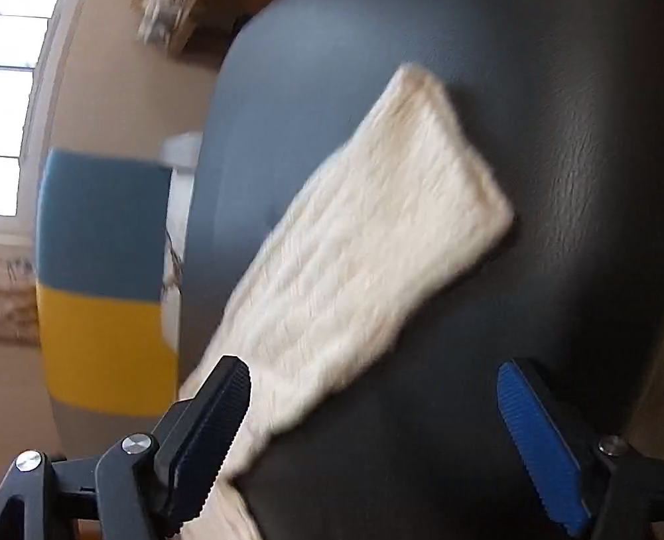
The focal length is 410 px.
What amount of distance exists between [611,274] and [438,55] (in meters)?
0.113

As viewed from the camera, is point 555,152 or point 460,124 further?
point 460,124

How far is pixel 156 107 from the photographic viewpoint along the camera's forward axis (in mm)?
1205

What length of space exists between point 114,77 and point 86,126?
18.4 cm

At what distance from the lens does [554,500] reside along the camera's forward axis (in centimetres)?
6.8

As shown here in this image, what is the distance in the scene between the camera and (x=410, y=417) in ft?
0.500

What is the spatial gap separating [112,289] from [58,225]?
9.71 inches

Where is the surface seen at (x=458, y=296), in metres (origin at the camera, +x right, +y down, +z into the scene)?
(0.043, 0.009, 0.136)

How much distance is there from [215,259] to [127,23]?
1.215m

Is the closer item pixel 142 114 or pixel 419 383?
pixel 419 383

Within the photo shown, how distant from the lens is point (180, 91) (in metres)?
1.225

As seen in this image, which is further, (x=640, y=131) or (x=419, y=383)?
(x=419, y=383)

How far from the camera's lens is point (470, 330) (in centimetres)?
13.1

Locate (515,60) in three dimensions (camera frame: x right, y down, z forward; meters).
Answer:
(0.062, -0.072, 0.117)

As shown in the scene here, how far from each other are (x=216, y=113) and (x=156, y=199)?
66.7cm

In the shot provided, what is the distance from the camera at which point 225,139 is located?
15.75 inches

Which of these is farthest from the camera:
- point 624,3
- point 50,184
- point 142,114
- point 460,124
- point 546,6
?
point 142,114

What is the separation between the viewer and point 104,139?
45.43 inches

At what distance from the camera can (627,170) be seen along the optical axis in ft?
0.284

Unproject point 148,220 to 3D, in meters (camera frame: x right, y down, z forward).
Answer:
(-0.501, -0.127, 1.025)

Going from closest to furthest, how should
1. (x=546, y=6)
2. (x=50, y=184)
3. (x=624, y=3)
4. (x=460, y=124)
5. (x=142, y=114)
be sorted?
(x=624, y=3) < (x=546, y=6) < (x=460, y=124) < (x=50, y=184) < (x=142, y=114)

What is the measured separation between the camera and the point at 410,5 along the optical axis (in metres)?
0.165

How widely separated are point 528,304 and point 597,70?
7.5 centimetres
